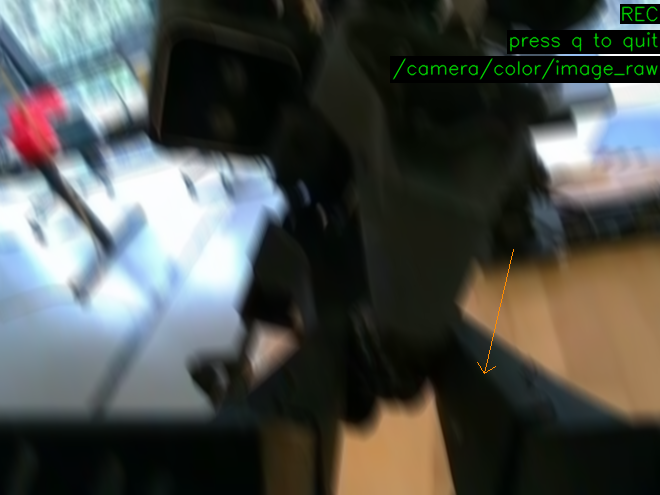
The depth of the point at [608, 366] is 0.4 metres.
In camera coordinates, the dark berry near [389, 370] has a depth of 0.1 metres.
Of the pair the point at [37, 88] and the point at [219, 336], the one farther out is the point at [37, 88].
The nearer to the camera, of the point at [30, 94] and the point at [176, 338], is the point at [176, 338].
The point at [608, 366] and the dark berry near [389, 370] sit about 0.5 metres from each other.
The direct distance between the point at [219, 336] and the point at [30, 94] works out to 2.5 metres.
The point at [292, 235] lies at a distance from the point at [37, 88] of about 3.9 metres.
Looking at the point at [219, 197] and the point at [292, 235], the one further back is the point at [219, 197].
